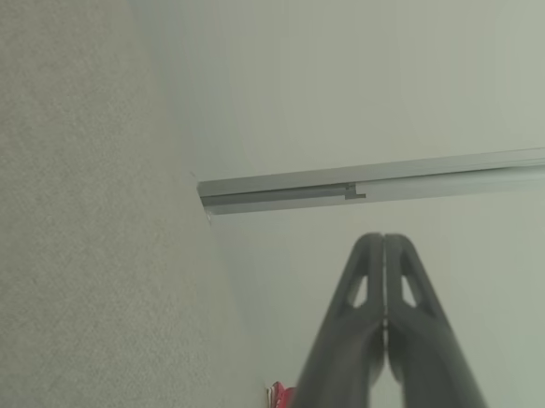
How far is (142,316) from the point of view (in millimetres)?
314

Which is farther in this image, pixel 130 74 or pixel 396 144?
pixel 396 144

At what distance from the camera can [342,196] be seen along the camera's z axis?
75.7 cm

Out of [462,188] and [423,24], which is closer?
[423,24]

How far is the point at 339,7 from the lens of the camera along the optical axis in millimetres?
597

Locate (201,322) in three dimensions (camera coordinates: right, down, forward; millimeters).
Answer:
(-55, 98, 400)

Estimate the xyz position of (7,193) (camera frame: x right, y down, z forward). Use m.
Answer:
(-0.110, -0.004, 0.226)

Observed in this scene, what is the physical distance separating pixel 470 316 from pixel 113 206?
762 millimetres

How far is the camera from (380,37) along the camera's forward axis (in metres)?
0.608

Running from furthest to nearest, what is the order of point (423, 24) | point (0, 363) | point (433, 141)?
1. point (433, 141)
2. point (423, 24)
3. point (0, 363)

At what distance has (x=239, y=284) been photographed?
87.4 cm

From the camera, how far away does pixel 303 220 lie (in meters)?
0.789

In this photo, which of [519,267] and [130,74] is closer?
[130,74]

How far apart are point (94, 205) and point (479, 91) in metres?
0.549

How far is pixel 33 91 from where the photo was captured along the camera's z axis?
0.825 ft

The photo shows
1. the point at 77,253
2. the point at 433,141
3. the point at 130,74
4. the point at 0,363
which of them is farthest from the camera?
the point at 433,141

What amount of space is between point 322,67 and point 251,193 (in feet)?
0.791

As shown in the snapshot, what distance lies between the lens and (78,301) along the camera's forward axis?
25.9cm

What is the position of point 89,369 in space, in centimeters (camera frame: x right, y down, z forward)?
(-9.1, 8.4, 25.9)

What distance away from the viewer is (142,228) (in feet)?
1.092

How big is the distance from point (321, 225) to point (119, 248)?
51.9 cm

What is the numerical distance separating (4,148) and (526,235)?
30.05 inches

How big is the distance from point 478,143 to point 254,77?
0.349 meters
